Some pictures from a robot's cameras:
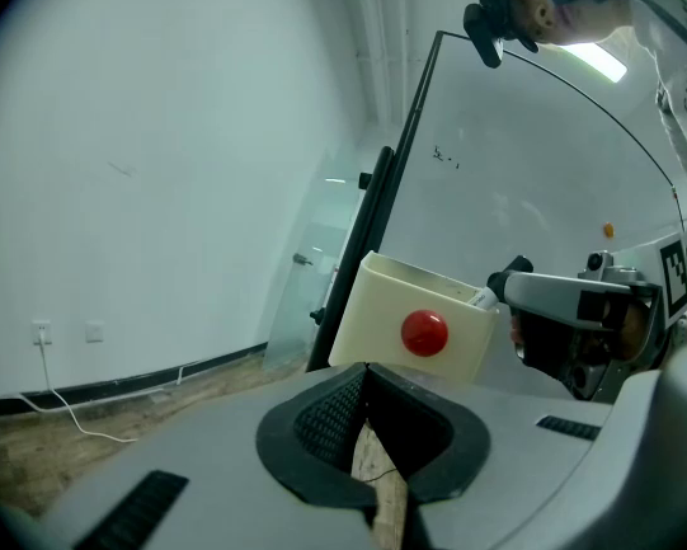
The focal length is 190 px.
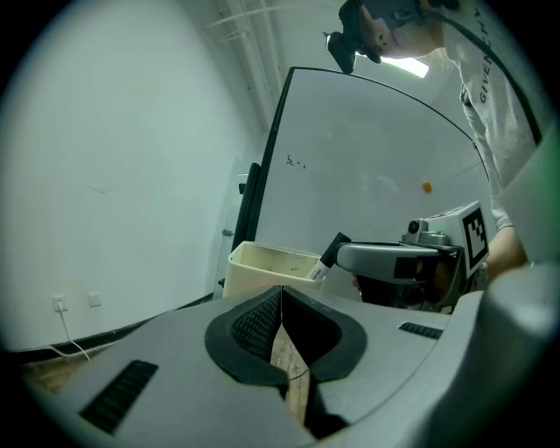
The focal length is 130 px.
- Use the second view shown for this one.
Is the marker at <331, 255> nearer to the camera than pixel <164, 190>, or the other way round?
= marker at <331, 255>
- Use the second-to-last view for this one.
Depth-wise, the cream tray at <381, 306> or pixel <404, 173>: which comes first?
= cream tray at <381, 306>
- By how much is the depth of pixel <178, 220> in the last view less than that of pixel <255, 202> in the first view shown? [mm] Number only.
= 199
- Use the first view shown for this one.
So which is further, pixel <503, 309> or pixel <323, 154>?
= pixel <323, 154>
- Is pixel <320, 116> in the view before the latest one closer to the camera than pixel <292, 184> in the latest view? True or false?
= false
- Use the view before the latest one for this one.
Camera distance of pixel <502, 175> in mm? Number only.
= 222
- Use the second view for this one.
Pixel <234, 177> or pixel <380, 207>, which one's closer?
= pixel <380, 207>
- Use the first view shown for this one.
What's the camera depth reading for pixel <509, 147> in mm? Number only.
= 223
